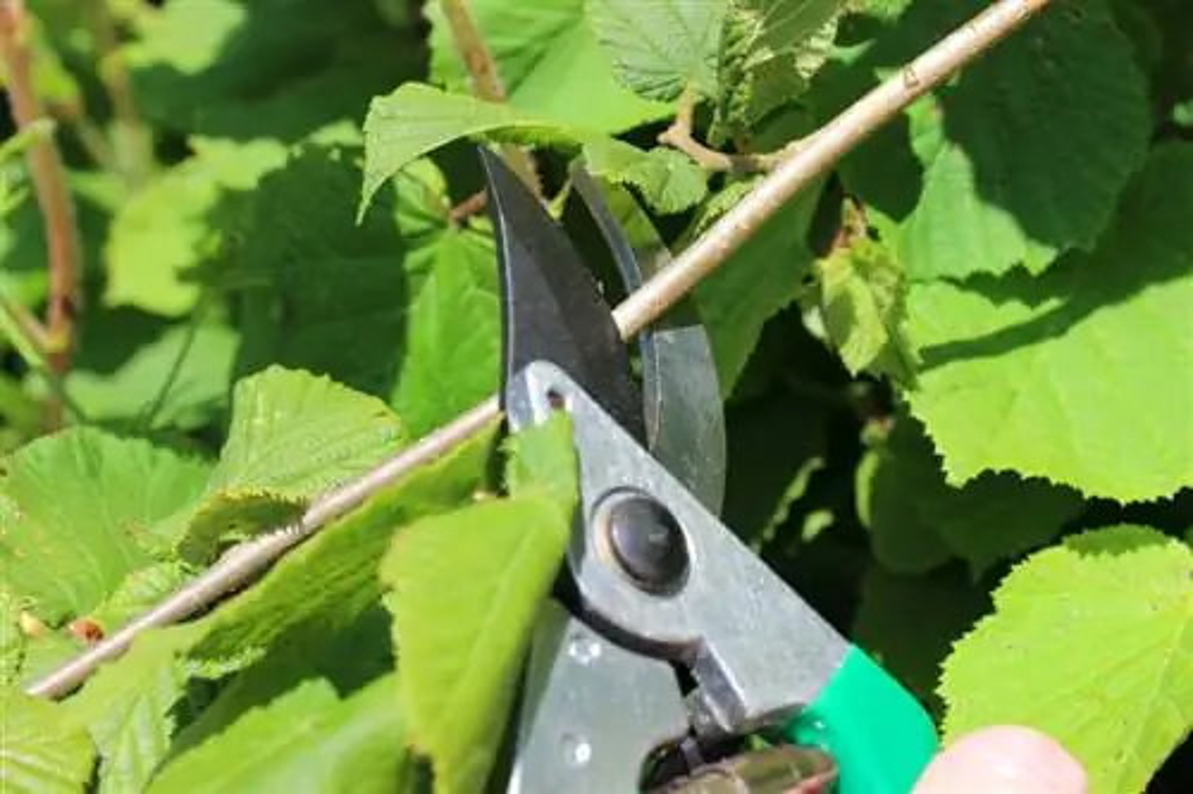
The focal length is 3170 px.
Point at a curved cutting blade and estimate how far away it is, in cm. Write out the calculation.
Pixel: (669, 366)
Edges: (580, 168), (719, 513)
Apparent size = √((719 − 580)² + (513 − 168)²) = 372 px
Physical size ≈ 5.5 cm
Distance = focal length × physical size ÷ apparent size = 3170 × 5.5 ÷ 372 = 46.9 cm
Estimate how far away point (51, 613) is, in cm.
48.7
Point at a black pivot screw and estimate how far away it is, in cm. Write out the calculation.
Pixel: (645, 542)
Edges: (609, 494), (678, 587)
Apparent size = √((678 − 609)² + (587 − 494)²) = 116 px
Physical size ≈ 1.6 cm
Distance = focal length × physical size ÷ apparent size = 3170 × 1.6 ÷ 116 = 43.7 cm
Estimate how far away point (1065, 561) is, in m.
0.527
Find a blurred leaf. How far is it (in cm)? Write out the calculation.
Pixel: (953, 509)
Edges: (860, 492), (1062, 525)
Apparent size = √((1062 − 860)² + (525 − 492)²) = 205 px
Physical size ≈ 3.7 cm
Distance = focal length × physical size ÷ apparent size = 3170 × 3.7 ÷ 205 = 57.2 cm
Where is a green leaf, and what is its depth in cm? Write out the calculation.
Pixel: (337, 563)
Edges: (201, 661), (495, 430)
Apparent size = √((495 − 201)² + (661 − 430)²) = 374 px
Physical size ≈ 4.8 cm
Distance = focal length × physical size ÷ apparent size = 3170 × 4.8 ÷ 374 = 40.7 cm
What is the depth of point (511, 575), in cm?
39.4
